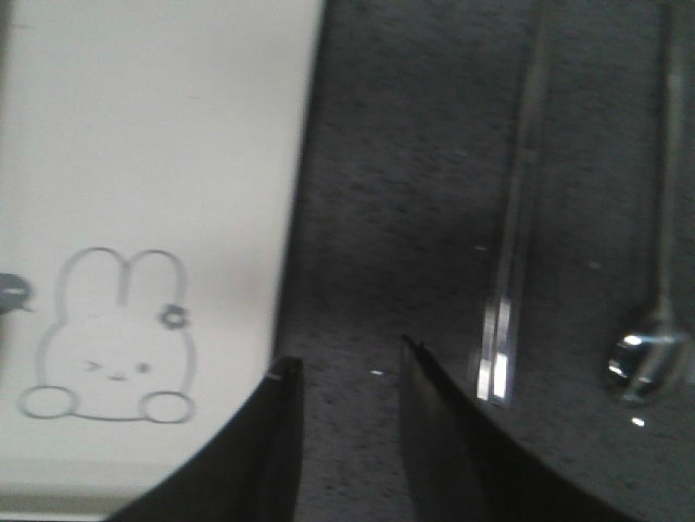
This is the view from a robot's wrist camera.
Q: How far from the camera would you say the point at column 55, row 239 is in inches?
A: 8.5 inches.
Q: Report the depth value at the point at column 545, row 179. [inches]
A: 9.3 inches.
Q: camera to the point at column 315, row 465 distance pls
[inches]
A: 9.1 inches.
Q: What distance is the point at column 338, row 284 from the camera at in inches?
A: 9.0 inches.
